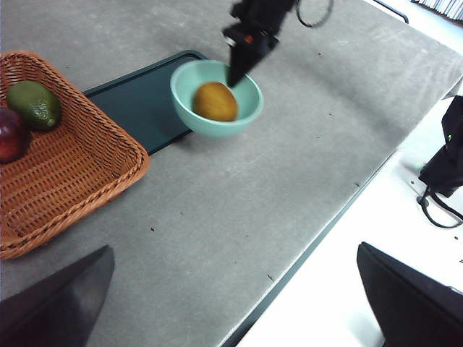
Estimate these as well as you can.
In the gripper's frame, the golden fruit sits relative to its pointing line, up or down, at 0.4 cm up.
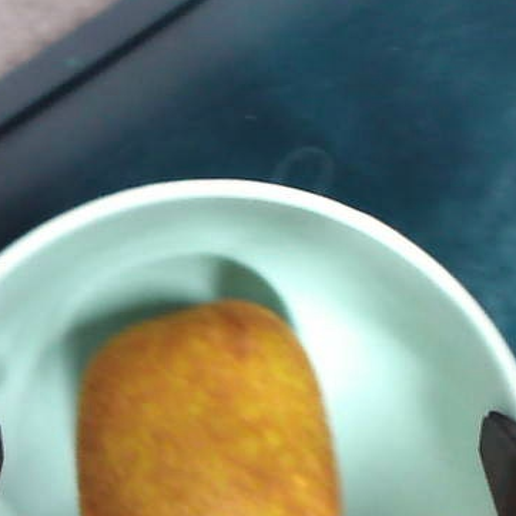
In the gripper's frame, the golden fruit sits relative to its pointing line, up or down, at 0.5 cm down.
